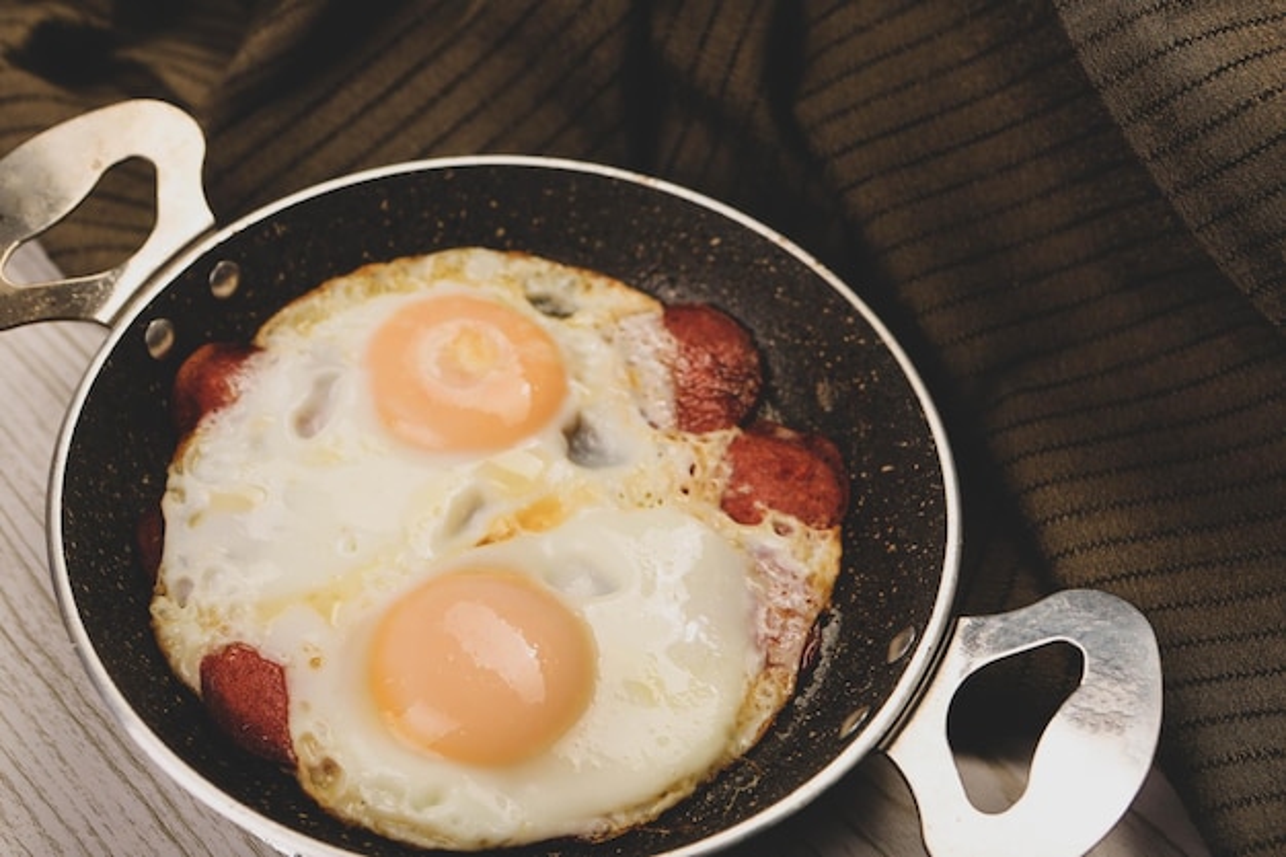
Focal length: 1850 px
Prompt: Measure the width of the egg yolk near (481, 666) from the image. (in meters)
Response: Approx. 0.039 meters.

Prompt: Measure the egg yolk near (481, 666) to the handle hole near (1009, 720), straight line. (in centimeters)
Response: Approx. 9.9 centimeters.

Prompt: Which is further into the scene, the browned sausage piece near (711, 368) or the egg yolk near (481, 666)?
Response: The browned sausage piece.

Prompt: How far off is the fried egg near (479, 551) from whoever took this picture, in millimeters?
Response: Approx. 335 millimeters.

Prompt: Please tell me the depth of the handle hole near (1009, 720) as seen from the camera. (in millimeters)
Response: Approx. 341 millimeters.

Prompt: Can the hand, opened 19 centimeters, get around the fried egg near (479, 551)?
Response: Yep.

